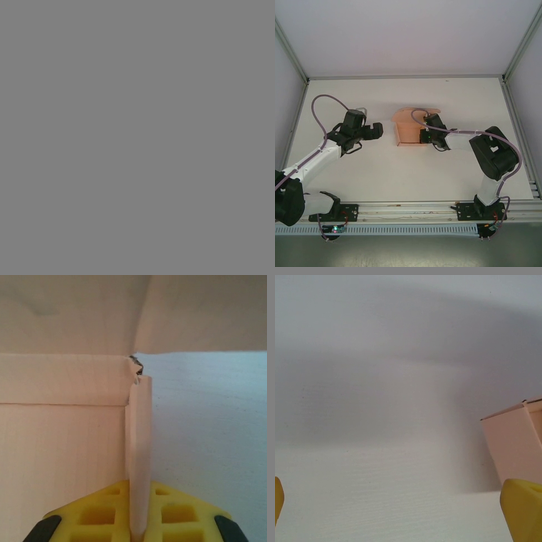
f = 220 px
**Find which of the paper box @ column 519, row 445 and the point at column 396, row 515 lies farther from the camera. Answer in a sentence.**
Of the pair the paper box @ column 519, row 445 and the point at column 396, row 515, the one farther out is the point at column 396, row 515.

**Distance from the paper box @ column 519, row 445 to the point at column 396, row 515? Answer in a sentence.**
In the real scene, the point at column 396, row 515 and the paper box @ column 519, row 445 are separated by 124 mm, point to point.

**How much more depth does the point at column 523, row 367 have than the point at column 429, row 424? Answer in a sentence.**
How much farther the point at column 523, row 367 is than the point at column 429, row 424 from the camera: 71 mm.

**Give me the direct distance from the point at column 473, row 427 to the point at column 523, row 367. Answer in a sentence.**
The point at column 473, row 427 and the point at column 523, row 367 are 126 mm apart.

**Please tell me the depth of the point at column 473, row 427 as seen from the camera. Answer in a sentence.**
In camera coordinates, the point at column 473, row 427 has a depth of 257 mm.

**How do the point at column 455, row 457 and the point at column 476, row 348 compare, which is closer to the camera? Answer in a sentence.**
Between the point at column 455, row 457 and the point at column 476, row 348, the one closer to the camera is the point at column 455, row 457.

